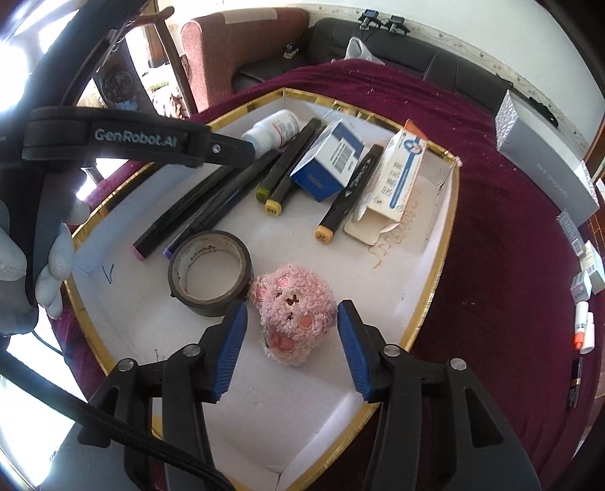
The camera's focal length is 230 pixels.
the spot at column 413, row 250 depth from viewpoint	172 mm.
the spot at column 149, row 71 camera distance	1359 mm.
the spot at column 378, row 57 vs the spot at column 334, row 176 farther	The spot at column 378, row 57.
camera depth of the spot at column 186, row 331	137 mm.
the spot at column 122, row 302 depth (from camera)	144 mm.
